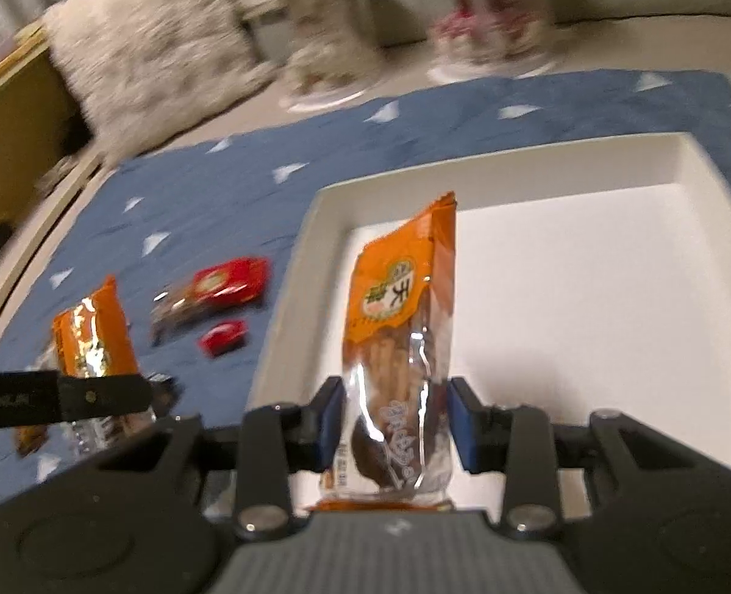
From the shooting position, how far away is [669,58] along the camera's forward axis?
48.2 cm

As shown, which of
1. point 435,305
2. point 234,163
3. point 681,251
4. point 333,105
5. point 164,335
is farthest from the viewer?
point 333,105

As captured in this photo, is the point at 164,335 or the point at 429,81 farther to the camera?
the point at 429,81

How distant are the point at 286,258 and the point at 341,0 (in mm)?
431

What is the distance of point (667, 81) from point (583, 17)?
32.3 centimetres

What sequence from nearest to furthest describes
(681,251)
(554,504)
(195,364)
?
1. (554,504)
2. (681,251)
3. (195,364)

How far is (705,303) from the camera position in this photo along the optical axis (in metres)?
0.250

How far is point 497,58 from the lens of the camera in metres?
0.540

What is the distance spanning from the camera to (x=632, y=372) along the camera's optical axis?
0.247 metres

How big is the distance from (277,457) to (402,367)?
63mm

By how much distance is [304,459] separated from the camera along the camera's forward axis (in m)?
0.096

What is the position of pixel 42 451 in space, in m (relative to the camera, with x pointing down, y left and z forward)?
(0.158, 0.331, 0.354)

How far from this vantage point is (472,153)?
43.2 centimetres

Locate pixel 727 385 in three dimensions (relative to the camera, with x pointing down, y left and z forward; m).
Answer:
(0.058, -0.224, 0.212)

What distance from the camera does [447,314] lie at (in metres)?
0.139

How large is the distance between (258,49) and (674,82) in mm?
750

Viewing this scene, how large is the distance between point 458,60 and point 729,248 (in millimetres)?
479

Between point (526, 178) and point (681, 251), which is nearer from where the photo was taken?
point (681, 251)

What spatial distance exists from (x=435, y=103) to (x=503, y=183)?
8.01 inches

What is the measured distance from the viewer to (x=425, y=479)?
12.0 cm

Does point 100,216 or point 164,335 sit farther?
point 100,216

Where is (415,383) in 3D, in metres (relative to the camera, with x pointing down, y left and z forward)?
(0.025, -0.014, 0.130)

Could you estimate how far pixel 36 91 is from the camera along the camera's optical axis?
813mm
